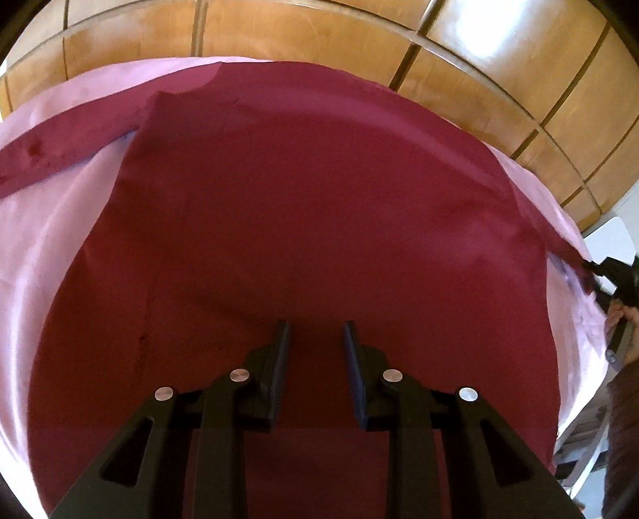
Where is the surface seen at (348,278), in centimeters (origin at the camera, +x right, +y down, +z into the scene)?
(1.6, 1.1, 14.4)

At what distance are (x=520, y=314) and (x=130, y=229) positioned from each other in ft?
0.993

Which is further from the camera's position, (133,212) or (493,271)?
(493,271)

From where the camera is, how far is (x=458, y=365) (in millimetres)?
137

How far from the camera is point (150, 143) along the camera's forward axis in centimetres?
15.2

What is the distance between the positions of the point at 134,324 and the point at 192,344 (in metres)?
0.035

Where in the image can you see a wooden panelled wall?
(317, 31)

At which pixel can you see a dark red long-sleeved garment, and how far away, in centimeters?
(309,222), 15.5 centimeters

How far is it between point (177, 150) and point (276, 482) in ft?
0.724

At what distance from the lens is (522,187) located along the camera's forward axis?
35.6 cm

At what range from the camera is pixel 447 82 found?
1.172 ft

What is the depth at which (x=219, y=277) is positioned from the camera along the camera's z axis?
124mm

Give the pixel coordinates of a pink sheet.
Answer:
(40,238)

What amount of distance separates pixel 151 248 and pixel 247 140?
0.110 meters

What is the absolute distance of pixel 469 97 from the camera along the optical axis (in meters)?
0.370

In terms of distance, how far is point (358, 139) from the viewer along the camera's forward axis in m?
0.208

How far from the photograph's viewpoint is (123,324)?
9.8 cm

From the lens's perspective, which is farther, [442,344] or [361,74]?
[361,74]

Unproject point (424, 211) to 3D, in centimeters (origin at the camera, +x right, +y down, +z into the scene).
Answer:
(8.4, -3.9, 18.7)

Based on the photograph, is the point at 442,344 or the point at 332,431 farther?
the point at 442,344
